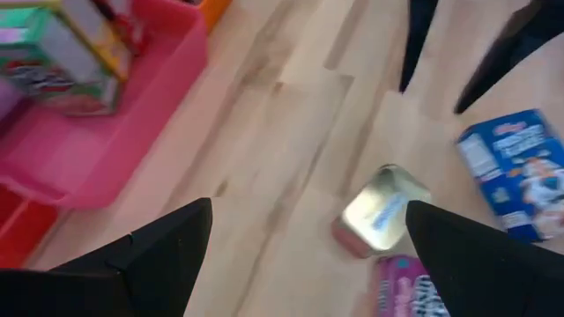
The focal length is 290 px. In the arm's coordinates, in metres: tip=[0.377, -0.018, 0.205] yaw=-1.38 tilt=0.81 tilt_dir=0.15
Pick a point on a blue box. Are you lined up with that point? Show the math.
Blue box: at (509, 145)
Where the gripper would land if it went straight down: (288, 266)
Gap right in the image ≈ 0.221 m
Gap up in the image ≈ 0.108 m
Image right, in the arm's axes = (cos(yaw), sin(yaw)) = (cos(-1.38), sin(-1.38)) = (0.190, -0.982)
Image up, in the arm's axes = (-sin(yaw), cos(yaw)) = (0.982, 0.190)
Move = gap right · image right + gap up · image up = 0.221 · (0.190, -0.982) + 0.108 · (0.982, 0.190) = (0.148, -0.197) m
New position = tip + move = (0.377, -0.018) + (0.148, -0.197) = (0.525, -0.215) m
Distance to move = √(0.148² + (-0.197)²) = 0.246 m
Lined up (within 0.02 m)? 0.246 ≥ 0.02, so no
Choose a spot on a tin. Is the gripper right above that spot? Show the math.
Tin: at (368, 229)
Where the gripper would land if it went straight down: (288, 266)
Gap right in the image ≈ 0.059 m
Gap up in the image ≈ 0.018 m
Image right, in the arm's axes = (cos(yaw), sin(yaw)) = (cos(-1.38), sin(-1.38)) = (0.190, -0.982)
Image up, in the arm's axes = (-sin(yaw), cos(yaw)) = (0.982, 0.190)
Move = gap right · image right + gap up · image up = 0.059 · (0.190, -0.982) + 0.018 · (0.982, 0.190) = (0.029, -0.055) m
New position = tip + move = (0.377, -0.018) + (0.029, -0.055) = (0.406, -0.073) m
Distance to move = √(0.029² + (-0.055)²) = 0.062 m
Lined up (within 0.02 m)? 0.062 ≥ 0.02, so no
